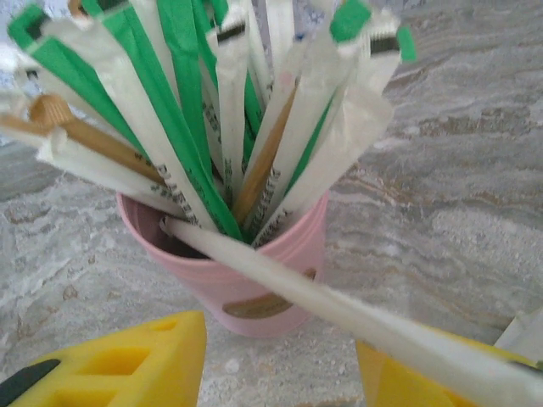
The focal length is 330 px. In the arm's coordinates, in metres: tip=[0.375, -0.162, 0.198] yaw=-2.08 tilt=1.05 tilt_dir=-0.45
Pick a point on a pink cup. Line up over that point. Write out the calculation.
Pink cup: at (251, 311)
Going straight down, the gripper lands at: (306, 392)
Offset right in the image ≈ -0.027 m
Offset up in the image ≈ 0.033 m
Image right, in the arm's axes = (cos(yaw), sin(yaw)) = (cos(-2.08), sin(-2.08)) = (-0.487, -0.873)
Image up, in the arm's axes = (-sin(yaw), cos(yaw)) = (0.873, -0.487)
Move = offset right * image right + offset up * image up = -0.027 * (-0.487, -0.873) + 0.033 * (0.873, -0.487) = (0.042, 0.007) m
New position = tip + move = (0.375, -0.162) + (0.042, 0.007) = (0.417, -0.155) m
Length of the move = sqrt(0.042^2 + 0.007^2) = 0.043 m
Lined up before the move (within 0.02 m)? 0.043 >= 0.02, so no
